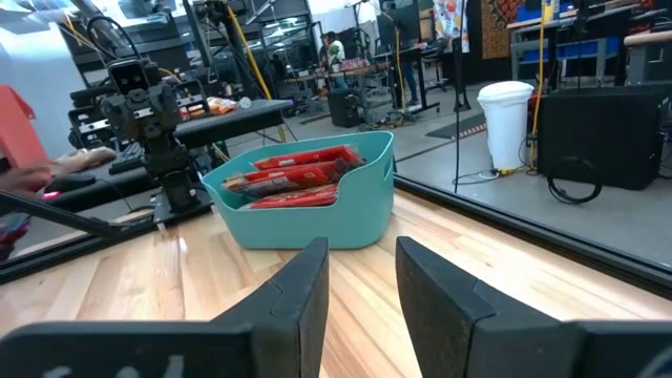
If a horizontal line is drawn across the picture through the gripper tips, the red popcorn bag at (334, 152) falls above it.
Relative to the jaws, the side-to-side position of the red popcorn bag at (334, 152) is 1.0 centimeters left.
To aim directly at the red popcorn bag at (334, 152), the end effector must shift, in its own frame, down.
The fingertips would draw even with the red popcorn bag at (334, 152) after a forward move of 40.2 centimeters.
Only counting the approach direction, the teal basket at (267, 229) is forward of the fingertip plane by 33.6 centimeters.
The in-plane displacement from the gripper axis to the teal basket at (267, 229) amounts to 10.5 centimeters left and 16.5 centimeters down.
